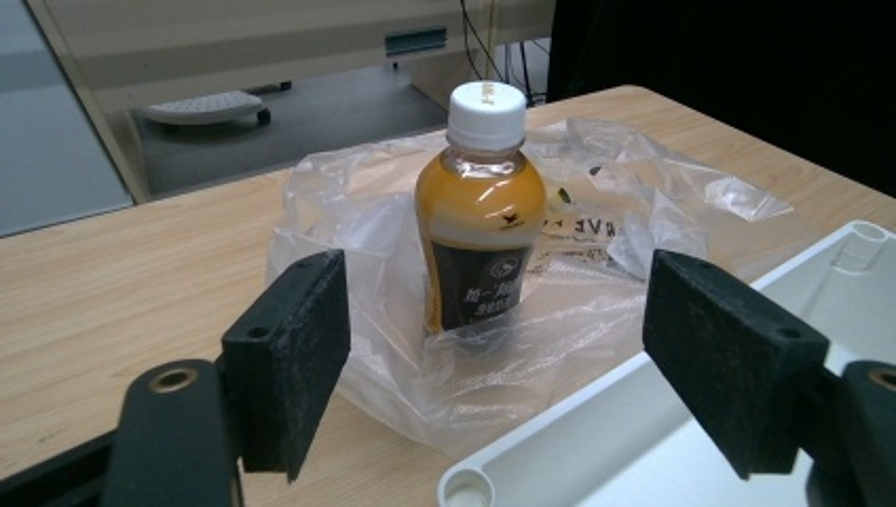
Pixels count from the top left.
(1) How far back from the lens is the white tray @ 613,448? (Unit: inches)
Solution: Roughly 8.7in.
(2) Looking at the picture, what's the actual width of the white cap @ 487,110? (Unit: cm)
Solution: Roughly 2.8cm.
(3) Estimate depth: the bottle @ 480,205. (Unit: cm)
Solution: Roughly 18.3cm.
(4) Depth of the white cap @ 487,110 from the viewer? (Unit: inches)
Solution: Roughly 6.6in.
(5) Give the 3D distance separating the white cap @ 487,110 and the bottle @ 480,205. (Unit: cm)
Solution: Roughly 3.7cm.
